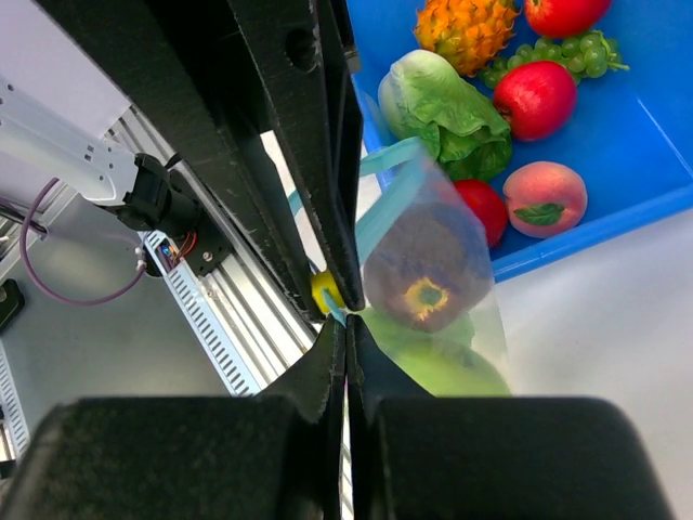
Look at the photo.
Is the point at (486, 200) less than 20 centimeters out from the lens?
No.

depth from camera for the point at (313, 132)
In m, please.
0.11 meters.

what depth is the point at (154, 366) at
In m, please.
0.61 meters.

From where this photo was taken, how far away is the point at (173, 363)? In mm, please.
595 millimeters.

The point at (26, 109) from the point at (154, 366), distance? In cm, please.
36 centimeters.

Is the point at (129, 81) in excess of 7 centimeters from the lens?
Yes.

